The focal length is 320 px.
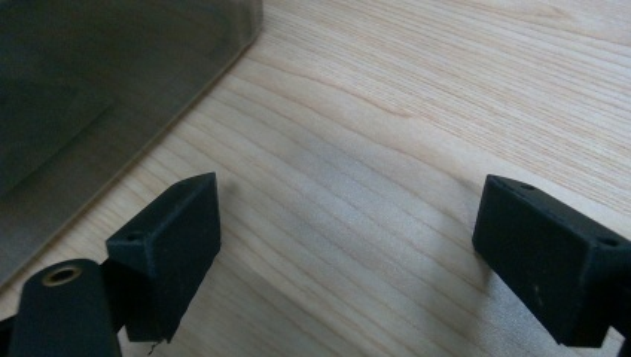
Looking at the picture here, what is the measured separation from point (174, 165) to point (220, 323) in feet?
0.183

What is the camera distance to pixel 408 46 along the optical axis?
14.1cm

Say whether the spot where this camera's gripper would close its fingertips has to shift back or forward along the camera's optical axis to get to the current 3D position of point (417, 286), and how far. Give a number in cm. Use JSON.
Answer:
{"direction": "back", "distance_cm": 1.8}

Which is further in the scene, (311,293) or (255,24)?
(255,24)

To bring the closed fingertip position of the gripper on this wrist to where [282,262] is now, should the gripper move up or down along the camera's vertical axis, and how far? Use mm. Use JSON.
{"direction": "down", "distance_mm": 19}

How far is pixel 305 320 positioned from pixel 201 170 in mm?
61

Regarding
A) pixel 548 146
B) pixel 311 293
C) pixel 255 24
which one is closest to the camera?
pixel 311 293

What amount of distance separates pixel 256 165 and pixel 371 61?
0.067 m

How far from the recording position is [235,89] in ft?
0.427

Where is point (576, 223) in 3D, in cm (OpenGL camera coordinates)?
(5.1, -0.9, -6.2)

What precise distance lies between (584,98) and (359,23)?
97 millimetres

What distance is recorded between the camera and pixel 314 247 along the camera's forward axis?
0.100 m

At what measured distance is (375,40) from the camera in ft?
0.469

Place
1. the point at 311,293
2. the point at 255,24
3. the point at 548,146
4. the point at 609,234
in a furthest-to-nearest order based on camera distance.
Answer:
the point at 255,24, the point at 548,146, the point at 311,293, the point at 609,234

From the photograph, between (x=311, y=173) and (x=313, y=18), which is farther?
(x=313, y=18)

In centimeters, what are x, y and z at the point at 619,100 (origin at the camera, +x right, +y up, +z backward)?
(12.0, 3.1, -12.7)

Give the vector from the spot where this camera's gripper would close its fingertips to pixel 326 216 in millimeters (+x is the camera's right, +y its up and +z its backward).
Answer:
(-5, -6, 7)

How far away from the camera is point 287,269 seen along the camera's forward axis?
97mm

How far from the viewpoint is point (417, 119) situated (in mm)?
123

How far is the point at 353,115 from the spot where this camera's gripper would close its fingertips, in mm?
33

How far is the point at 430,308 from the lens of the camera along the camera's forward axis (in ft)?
0.301

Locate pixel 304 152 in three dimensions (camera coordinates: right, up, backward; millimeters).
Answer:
(-4, 9, -116)

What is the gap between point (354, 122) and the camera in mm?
122

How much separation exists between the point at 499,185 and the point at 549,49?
3.98 inches

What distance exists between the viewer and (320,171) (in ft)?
0.369

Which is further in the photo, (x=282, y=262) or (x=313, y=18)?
(x=313, y=18)
